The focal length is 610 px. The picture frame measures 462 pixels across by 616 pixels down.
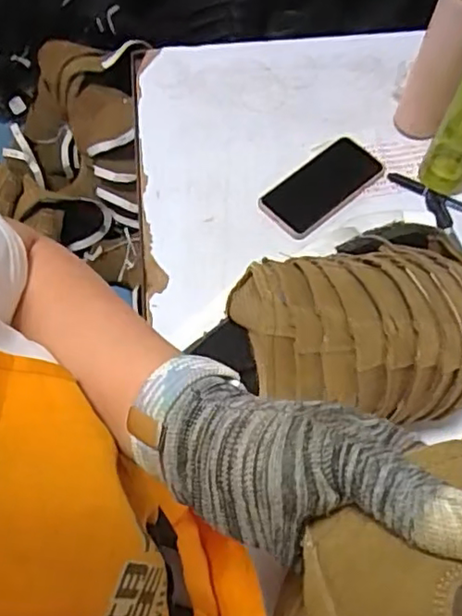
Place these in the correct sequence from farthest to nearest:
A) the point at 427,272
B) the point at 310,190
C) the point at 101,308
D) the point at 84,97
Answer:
the point at 84,97 > the point at 310,190 > the point at 427,272 > the point at 101,308

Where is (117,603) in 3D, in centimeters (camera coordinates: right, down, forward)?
(-5.5, 14.3, 27.8)

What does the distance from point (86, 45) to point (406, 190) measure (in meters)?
1.114

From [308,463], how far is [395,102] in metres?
0.805

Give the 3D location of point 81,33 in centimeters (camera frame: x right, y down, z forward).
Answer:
(-40.4, -71.9, 166.8)

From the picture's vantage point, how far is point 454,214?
0.841 meters

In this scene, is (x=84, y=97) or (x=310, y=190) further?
(x=84, y=97)

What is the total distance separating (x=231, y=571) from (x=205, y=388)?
230 mm

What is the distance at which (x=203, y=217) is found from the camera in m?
0.823

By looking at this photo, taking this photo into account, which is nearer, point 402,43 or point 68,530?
point 68,530

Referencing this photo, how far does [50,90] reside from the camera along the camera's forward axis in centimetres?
173.6

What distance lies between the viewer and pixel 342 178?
2.804 feet

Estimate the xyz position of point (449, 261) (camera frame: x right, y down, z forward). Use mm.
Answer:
(215, -43, 639)

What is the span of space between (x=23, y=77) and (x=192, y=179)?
1199 mm

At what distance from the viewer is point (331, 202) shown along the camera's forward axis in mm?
838

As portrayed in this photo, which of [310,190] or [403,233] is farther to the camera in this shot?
[310,190]

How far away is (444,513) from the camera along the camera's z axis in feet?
0.648

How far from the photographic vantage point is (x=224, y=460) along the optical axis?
242mm

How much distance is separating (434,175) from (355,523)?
709mm

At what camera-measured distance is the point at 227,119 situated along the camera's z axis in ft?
3.023

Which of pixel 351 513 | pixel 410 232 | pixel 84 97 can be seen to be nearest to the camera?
pixel 351 513

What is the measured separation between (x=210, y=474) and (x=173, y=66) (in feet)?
2.709

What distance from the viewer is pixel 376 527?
0.225 metres
